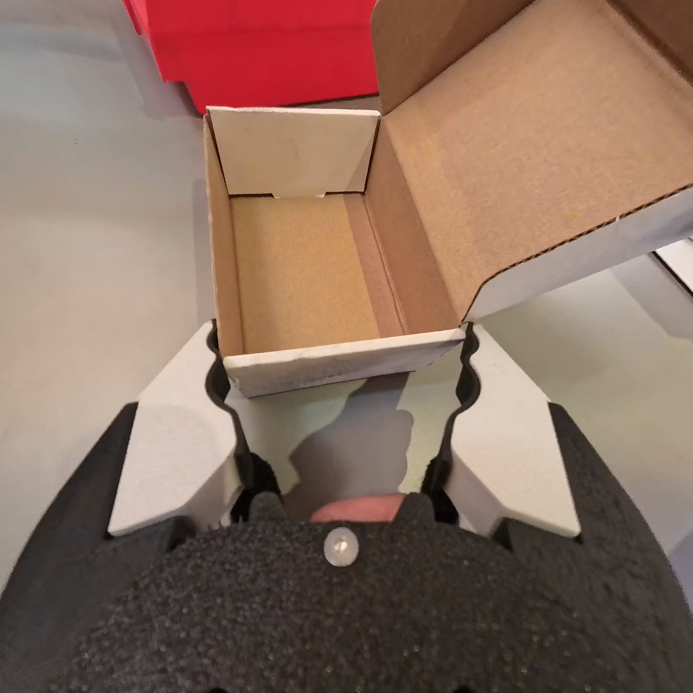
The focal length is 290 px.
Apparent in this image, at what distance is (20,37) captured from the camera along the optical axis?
0.765ft

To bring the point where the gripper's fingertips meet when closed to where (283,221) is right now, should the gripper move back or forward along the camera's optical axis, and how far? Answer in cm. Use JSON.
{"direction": "forward", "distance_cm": 5.1}

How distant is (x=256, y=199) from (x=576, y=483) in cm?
22.7

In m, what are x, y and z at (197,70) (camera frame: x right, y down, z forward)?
(-0.104, -0.193, 0.203)

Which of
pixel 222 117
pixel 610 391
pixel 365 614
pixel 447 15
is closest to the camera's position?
pixel 365 614

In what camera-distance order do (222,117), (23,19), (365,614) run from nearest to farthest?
(365,614) → (222,117) → (23,19)

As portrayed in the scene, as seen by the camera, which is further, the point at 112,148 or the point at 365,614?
the point at 112,148

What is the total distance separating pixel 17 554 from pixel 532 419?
7.79 inches

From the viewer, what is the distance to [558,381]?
0.635 feet

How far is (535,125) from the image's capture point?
0.126 metres

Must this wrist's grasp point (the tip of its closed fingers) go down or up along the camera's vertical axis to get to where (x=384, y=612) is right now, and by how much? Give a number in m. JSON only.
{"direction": "down", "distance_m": 0.054}

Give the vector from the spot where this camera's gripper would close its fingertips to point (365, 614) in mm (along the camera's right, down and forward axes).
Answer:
(4, 54, -110)

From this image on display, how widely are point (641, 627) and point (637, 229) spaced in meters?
0.103

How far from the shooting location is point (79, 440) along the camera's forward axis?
0.137 m

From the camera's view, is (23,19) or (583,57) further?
(23,19)

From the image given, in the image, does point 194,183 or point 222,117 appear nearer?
point 222,117

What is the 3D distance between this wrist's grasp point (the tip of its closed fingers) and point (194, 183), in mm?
157

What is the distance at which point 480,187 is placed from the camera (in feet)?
0.447

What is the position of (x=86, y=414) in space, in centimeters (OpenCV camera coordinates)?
(-12.7, 3.3, 14.2)

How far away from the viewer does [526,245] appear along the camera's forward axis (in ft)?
0.396

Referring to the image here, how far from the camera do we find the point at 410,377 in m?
0.177

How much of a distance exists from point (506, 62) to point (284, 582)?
21.3 cm

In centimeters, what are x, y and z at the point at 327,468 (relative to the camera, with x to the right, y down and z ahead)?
(-1.0, 6.3, 15.1)

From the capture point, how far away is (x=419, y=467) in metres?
0.158

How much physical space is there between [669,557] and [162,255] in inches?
13.48

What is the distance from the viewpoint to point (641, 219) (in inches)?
3.44

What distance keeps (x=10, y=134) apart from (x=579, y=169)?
1.106 feet
